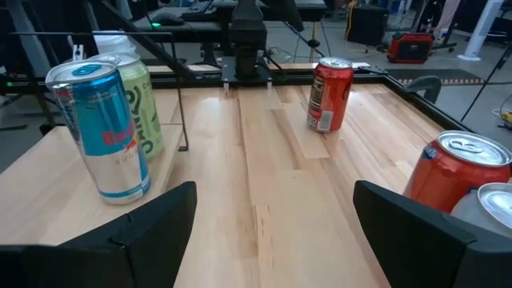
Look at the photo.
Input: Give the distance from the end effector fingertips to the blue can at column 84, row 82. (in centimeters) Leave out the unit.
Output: 17.8
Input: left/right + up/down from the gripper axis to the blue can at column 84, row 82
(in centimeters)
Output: 14.1 to the left / 3.2 up
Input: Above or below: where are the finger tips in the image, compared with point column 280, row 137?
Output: below
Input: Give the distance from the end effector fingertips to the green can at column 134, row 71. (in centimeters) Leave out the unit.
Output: 22.8
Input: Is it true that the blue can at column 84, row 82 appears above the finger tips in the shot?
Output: yes
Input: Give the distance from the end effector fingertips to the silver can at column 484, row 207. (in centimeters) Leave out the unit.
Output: 15.6
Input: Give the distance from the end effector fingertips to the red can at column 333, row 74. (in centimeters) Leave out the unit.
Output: 35.1
